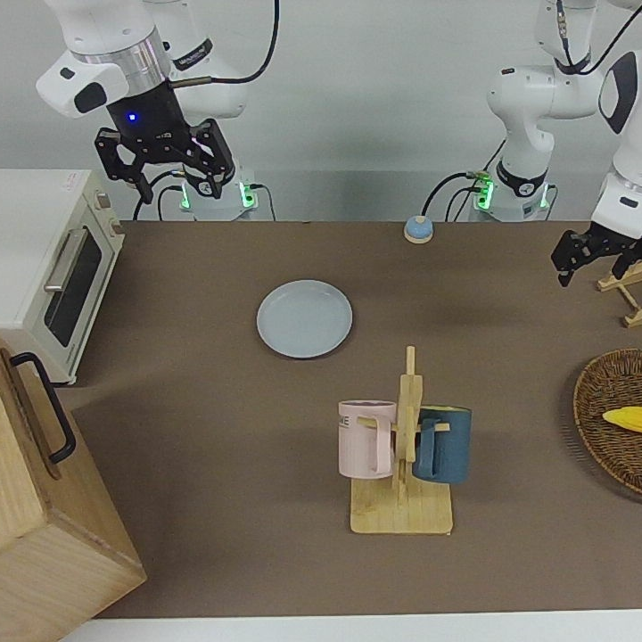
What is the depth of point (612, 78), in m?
0.689
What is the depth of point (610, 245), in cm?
78.7
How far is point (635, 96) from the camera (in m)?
0.649
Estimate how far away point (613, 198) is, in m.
0.680
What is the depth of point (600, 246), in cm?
78.5
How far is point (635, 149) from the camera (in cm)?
65.1
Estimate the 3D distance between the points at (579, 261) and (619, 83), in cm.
24.5
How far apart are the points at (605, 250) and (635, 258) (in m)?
0.085
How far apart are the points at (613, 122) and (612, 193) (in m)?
0.090
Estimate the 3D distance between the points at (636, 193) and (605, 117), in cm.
10.8
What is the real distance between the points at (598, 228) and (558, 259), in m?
0.078
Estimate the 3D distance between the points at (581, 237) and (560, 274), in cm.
7.6
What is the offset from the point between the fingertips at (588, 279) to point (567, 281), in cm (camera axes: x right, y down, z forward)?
-4.2, 0.5, -2.8
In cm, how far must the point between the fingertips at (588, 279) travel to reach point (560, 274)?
6.1
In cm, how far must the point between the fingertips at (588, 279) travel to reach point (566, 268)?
7.2
